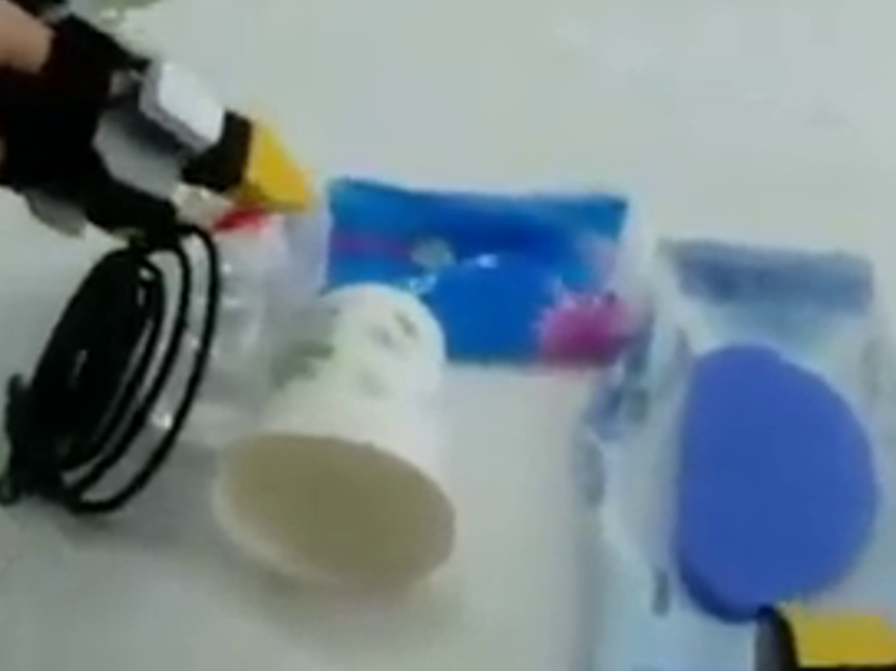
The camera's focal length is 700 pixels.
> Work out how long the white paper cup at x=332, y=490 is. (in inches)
3.5 inches, roughly.
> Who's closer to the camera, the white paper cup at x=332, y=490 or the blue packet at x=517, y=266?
The white paper cup, by the look of it.
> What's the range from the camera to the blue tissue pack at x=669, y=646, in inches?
Somewhere near 6.6 inches.
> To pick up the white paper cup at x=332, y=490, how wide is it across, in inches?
It's about 2.1 inches across.
